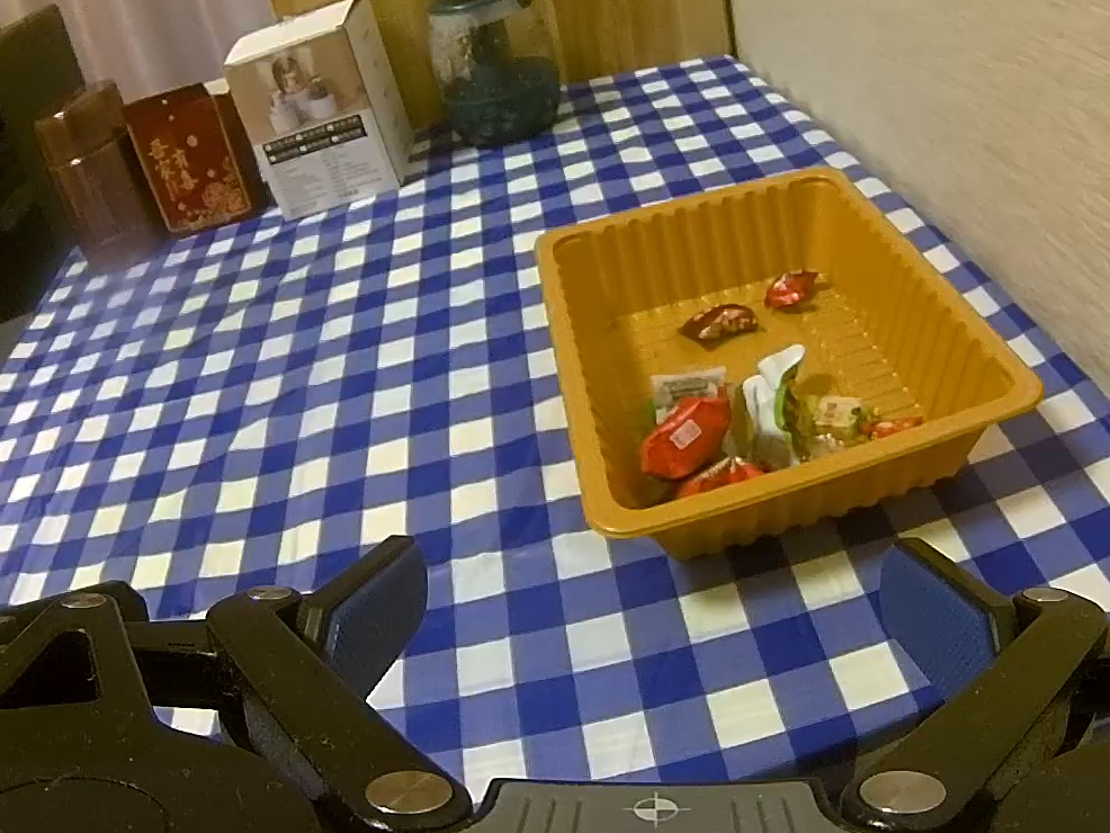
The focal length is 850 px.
**the orange tray, width
In mm, please.**
219mm.

**Tell me which of the white box at column 315, row 89 and the orange tray sits nearer to the lens.**
The orange tray.

